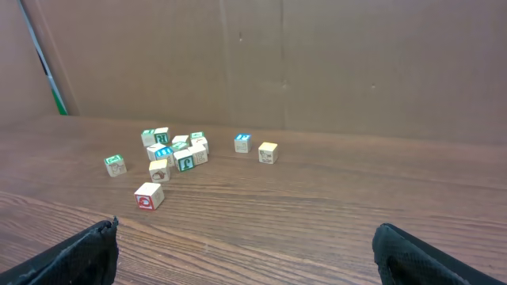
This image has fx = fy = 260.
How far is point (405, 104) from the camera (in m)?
0.531
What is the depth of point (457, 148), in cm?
50.2
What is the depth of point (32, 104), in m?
0.921
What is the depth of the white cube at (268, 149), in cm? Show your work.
Actual span: about 4.0 cm
Opposite edges: (268, 142), (268, 163)
Span in the image = 163 - 142 = 21 px
Distance = focal length * actual span / span in the image = 260 * 4.0 / 21 = 49.5 cm
